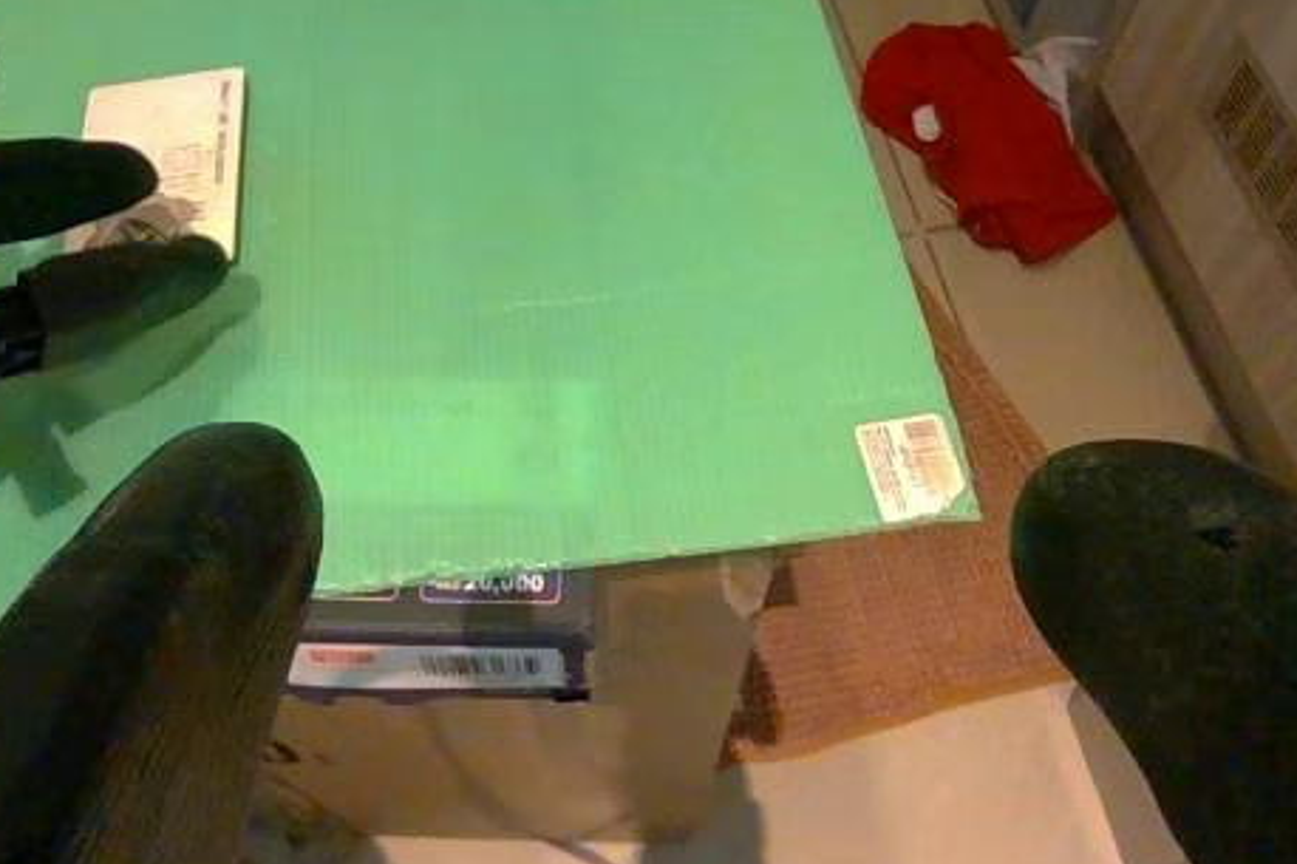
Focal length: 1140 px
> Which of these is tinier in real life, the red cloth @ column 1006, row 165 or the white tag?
white tag
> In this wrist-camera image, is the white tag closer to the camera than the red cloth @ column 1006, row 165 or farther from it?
closer
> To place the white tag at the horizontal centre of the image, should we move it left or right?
left
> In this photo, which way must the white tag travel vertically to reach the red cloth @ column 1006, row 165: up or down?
up
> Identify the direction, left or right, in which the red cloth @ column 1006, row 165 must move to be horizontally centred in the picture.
left
